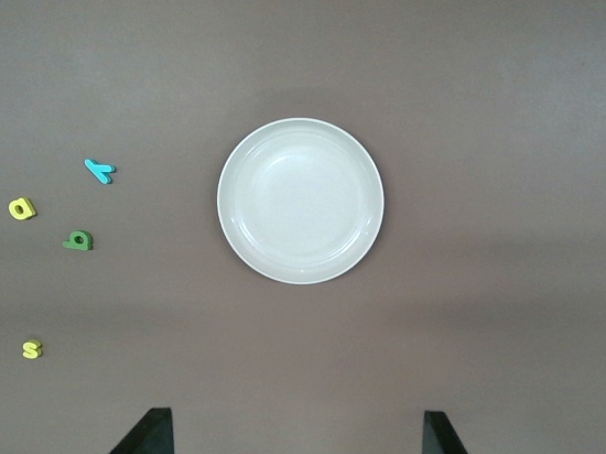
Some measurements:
(1) Estimate the camera's range to the plate.
A) 25.8cm
B) 52.2cm
C) 105.4cm
Solution: B
(2) teleop here, will the plate fit between the pads at 8cm open?
A) No
B) Yes
Solution: A
